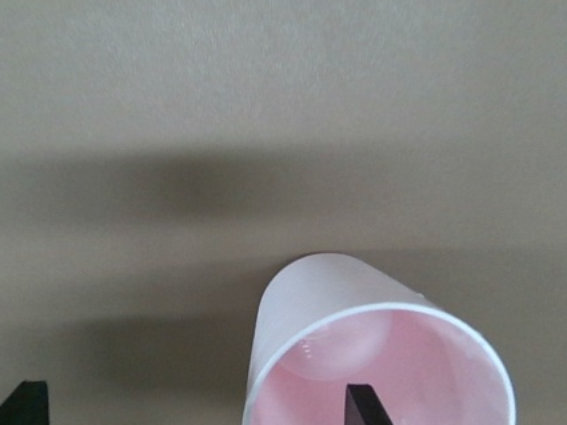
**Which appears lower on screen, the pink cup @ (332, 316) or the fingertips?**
The fingertips

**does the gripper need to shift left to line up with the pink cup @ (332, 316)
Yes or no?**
No

